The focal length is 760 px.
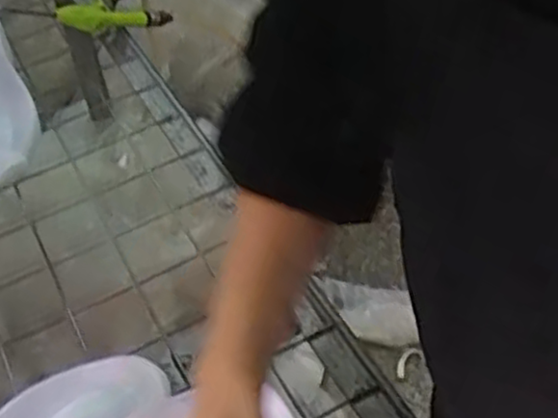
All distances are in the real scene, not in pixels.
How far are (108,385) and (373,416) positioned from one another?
0.698 ft

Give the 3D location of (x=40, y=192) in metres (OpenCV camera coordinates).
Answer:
(-0.253, -0.018, 0.801)

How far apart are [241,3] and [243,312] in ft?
3.73

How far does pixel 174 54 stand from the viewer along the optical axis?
1409 millimetres

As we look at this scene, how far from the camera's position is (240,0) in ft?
4.78

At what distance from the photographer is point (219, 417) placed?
0.38 m

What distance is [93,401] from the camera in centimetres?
59.6

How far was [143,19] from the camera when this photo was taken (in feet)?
3.25

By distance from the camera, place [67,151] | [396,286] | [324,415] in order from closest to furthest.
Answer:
1. [324,415]
2. [67,151]
3. [396,286]

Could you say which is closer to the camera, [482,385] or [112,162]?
[482,385]

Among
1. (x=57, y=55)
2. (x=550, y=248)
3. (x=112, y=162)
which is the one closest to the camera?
(x=550, y=248)

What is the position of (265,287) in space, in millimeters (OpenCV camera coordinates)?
(-7, 43, 414)

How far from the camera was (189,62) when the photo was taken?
142.4cm

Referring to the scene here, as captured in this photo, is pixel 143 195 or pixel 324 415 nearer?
pixel 324 415

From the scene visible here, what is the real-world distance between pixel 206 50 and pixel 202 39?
0.075ft

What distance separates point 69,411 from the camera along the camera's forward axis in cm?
58.5

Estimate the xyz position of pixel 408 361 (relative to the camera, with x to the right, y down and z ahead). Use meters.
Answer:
(0.253, 0.299, 1.484)

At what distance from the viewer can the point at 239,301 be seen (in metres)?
0.41

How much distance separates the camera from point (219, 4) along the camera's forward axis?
4.748ft

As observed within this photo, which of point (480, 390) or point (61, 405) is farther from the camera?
point (61, 405)

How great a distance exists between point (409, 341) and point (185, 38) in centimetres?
74.1

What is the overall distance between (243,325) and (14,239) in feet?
1.54

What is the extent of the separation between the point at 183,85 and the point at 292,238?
1030 millimetres
